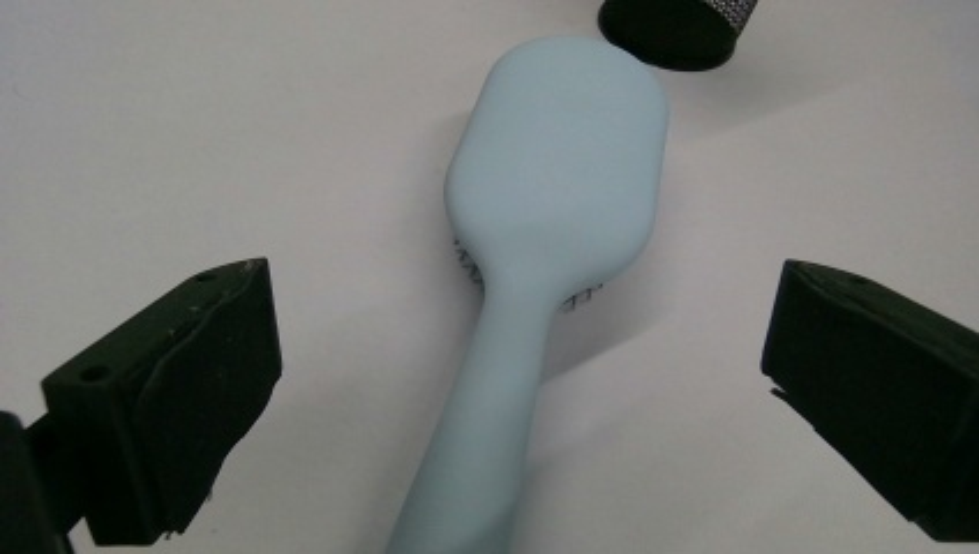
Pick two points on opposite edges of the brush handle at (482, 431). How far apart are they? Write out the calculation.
Real span ≈ 2.3 cm
Opposite edges: (441, 416), (525, 447)
Span in pixels = √((525 - 441)² + (447 - 416)²) = 90 px
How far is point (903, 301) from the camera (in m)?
0.07
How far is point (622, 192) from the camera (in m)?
0.17
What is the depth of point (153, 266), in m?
0.17
